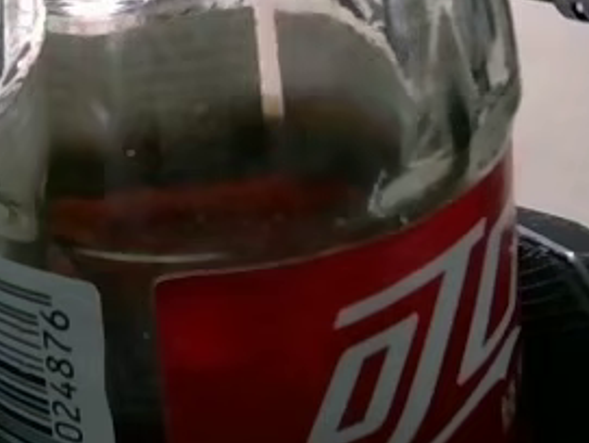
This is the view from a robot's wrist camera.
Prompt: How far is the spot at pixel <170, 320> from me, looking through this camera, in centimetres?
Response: 5.7

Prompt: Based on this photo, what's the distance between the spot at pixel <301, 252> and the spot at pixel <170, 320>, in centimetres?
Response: 1.0

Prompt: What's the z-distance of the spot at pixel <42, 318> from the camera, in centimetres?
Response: 5.9

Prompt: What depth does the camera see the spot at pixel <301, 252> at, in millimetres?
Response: 58

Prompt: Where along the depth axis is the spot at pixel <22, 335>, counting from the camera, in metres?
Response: 0.060

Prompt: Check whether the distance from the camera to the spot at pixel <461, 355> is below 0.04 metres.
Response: No.

